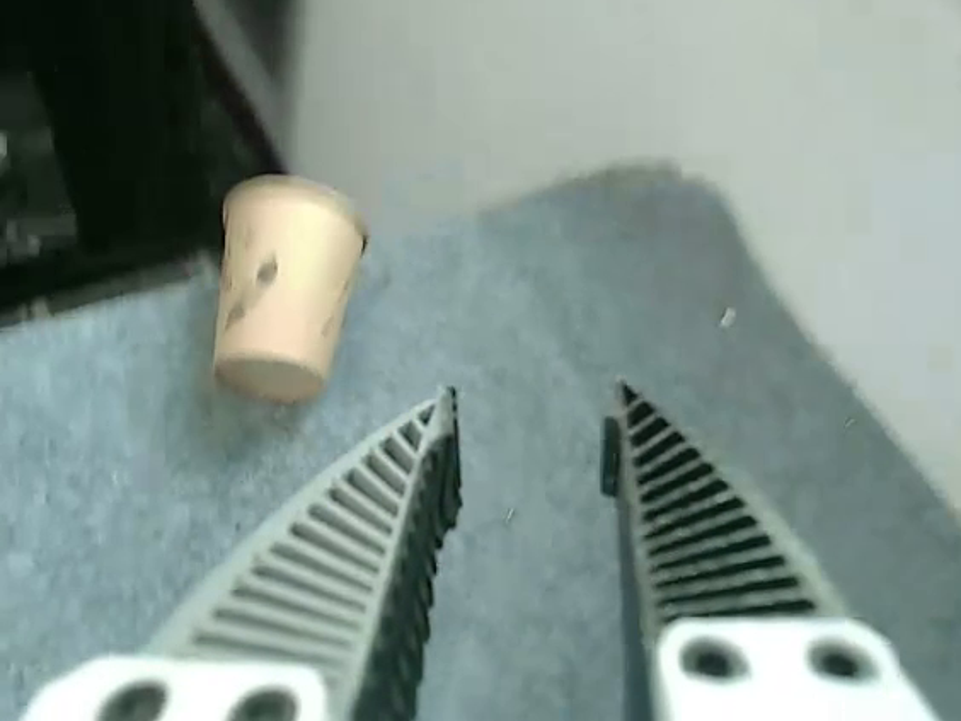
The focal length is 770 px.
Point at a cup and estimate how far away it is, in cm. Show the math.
Position in the image: (280, 290)
Edges: (221, 284), (350, 292)
Apparent size = √((350 - 221)² + (292 - 284)²) = 129 px
Physical size ≈ 5.8 cm
Distance = focal length × physical size / apparent size = 770 × 5.8 / 129 = 34.6 cm
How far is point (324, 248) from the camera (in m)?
0.369
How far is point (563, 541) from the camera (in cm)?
38.1
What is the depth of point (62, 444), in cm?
34.0
